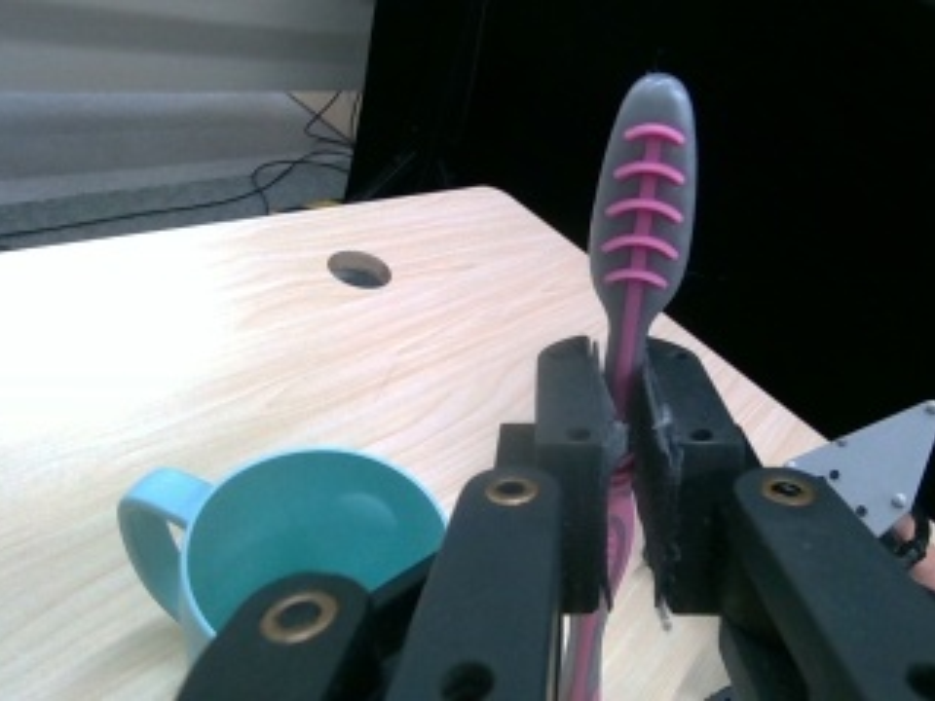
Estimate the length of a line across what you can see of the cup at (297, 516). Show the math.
Real span ~ 10.8 cm
Edge pixels: (140, 578), (407, 473)
Span in the image = sqrt((407 - 140)**2 + (578 - 473)**2) = 287 px
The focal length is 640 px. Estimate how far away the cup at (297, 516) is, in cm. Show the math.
Depth = focal length * real span / span in the image = 640 * 10.8 / 287 = 24.1 cm
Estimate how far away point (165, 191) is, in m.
1.54
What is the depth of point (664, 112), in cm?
9.0
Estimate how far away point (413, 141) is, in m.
1.51
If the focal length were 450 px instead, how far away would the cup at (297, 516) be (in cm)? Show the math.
Depth = focal length * real span / span in the image = 450 * 10.8 / 287 = 16.9 cm
